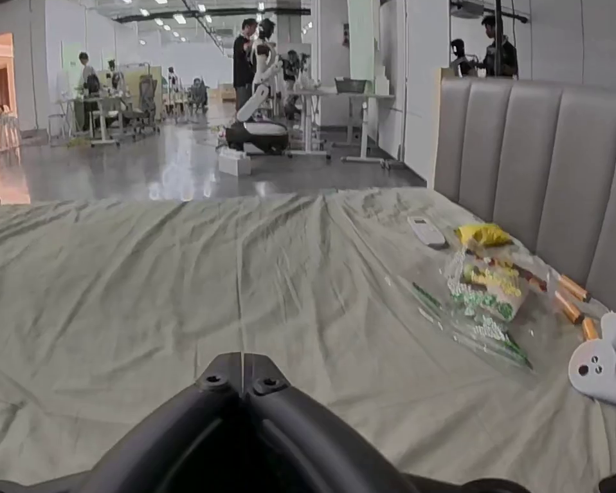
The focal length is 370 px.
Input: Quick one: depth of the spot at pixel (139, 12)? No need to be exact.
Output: ~591 cm
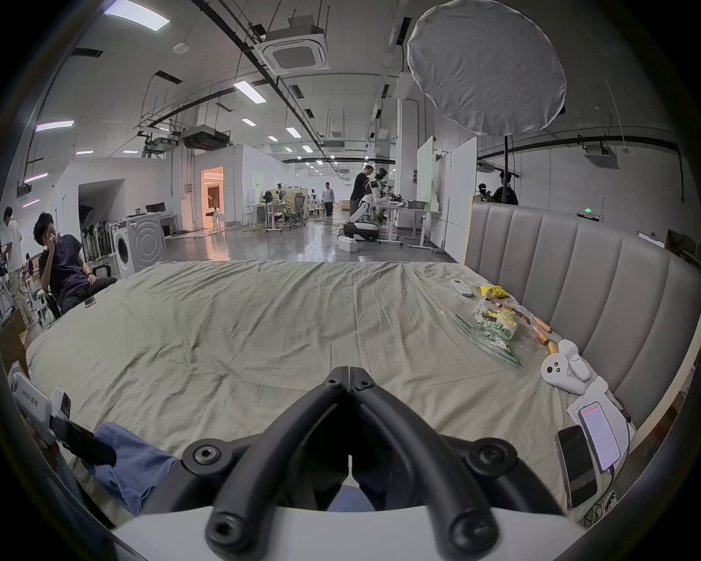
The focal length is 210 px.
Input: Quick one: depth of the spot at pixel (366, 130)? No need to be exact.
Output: ~639 cm
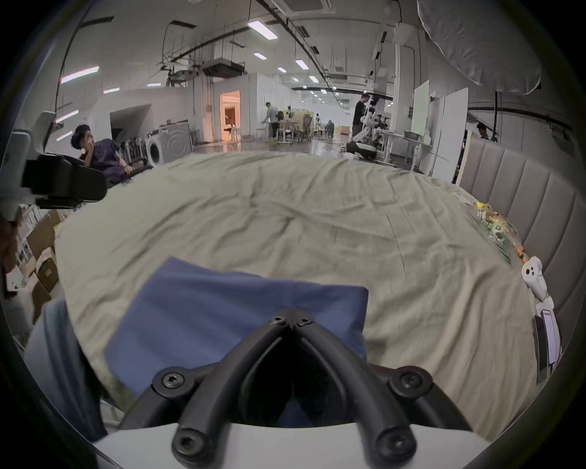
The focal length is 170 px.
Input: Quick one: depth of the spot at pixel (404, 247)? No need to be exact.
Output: ~27 cm
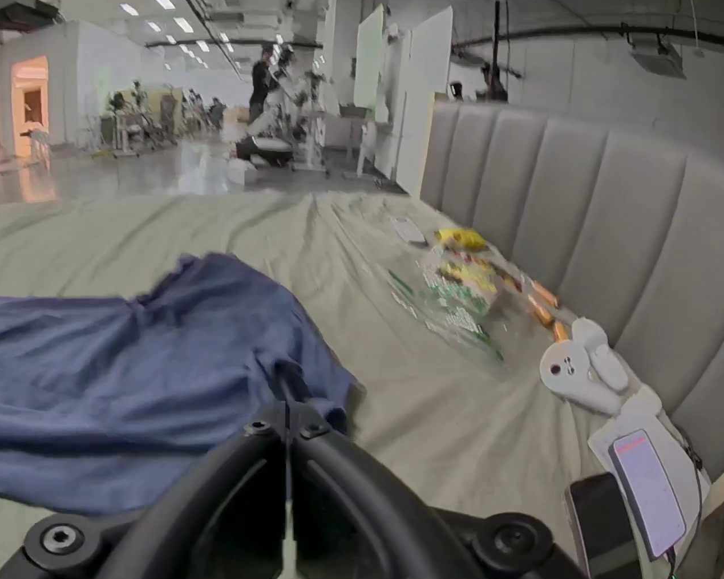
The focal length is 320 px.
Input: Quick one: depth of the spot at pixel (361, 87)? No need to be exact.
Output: ~373 cm
